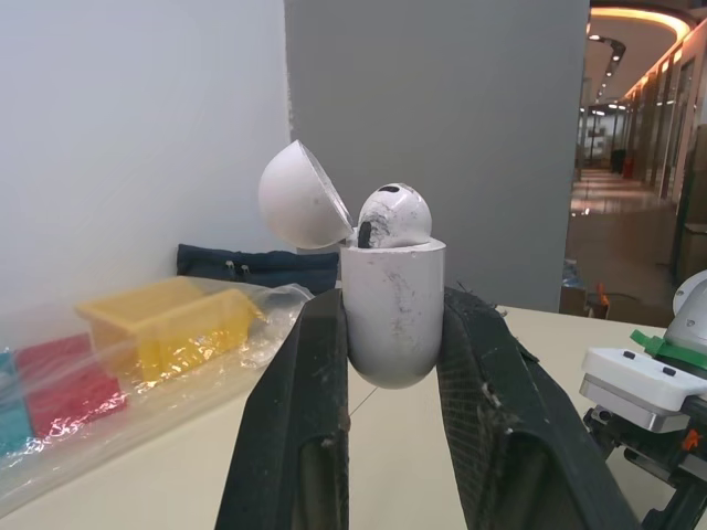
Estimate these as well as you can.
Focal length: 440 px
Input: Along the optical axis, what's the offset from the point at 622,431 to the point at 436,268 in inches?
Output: approximately -5.5 in
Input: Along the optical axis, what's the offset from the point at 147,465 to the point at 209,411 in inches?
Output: approximately 2.4 in
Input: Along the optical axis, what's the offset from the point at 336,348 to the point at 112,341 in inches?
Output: approximately 14.6 in
